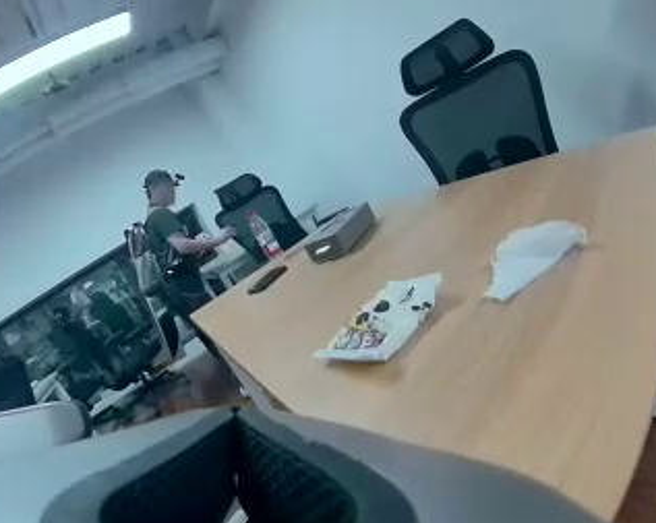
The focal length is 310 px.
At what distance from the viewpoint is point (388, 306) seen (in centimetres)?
40.9

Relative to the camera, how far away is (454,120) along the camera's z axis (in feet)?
3.667

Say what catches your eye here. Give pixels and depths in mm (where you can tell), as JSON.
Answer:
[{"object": "pack", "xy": [381, 321], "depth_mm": 393}, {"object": "wipe", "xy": [537, 255]}]

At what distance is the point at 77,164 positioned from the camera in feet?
7.475

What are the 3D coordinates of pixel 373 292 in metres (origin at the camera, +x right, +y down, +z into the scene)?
(0.080, 0.054, 0.563)

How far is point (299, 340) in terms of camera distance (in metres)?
0.532

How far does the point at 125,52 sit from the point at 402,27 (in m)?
2.605

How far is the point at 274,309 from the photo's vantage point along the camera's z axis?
29.08 inches

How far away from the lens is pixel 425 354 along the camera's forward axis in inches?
13.86

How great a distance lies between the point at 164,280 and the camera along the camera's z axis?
1645mm

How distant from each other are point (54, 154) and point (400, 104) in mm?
3027

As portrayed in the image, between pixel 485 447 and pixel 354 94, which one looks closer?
pixel 485 447

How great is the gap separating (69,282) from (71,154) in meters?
1.287

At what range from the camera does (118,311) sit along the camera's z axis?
2.477 meters

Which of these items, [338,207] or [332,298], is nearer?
[332,298]

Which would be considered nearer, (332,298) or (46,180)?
(332,298)

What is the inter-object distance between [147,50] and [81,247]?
2.136 metres

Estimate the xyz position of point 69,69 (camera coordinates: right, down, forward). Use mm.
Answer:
(-2210, -1814, 1908)
